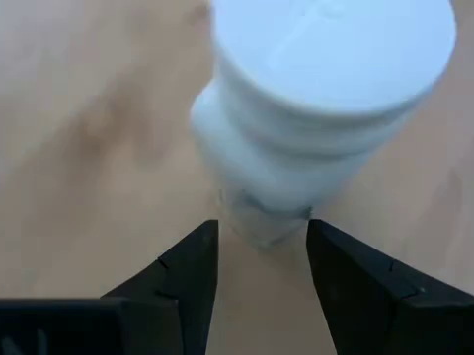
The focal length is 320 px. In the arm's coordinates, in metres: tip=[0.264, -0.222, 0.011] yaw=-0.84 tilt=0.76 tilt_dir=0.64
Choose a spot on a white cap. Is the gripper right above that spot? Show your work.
White cap: pixel (335, 44)
Going straight down, the gripper lands at: (258, 236)
Gap right in the image ≈ 0.003 m
Gap up in the image ≈ 0.019 m
Image right, in the arm's axes = (cos(yaw), sin(yaw)) = (cos(-0.84), sin(-0.84)) = (0.667, -0.745)
Image up, in the arm's axes = (-sin(yaw), cos(yaw)) = (0.745, 0.667)
Move = gap right × image right + gap up × image up = 0.003 × (0.667, -0.745) + 0.019 × (0.745, 0.667) = (0.016, 0.010) m
Goal = tip + move = (0.264, -0.222) + (0.016, 0.010) = (0.280, -0.212) m
Distance to move = √(0.016² + 0.010²) = 0.019 m
Lined up (within 0.02 m)? 0.019 < 0.02, so yes
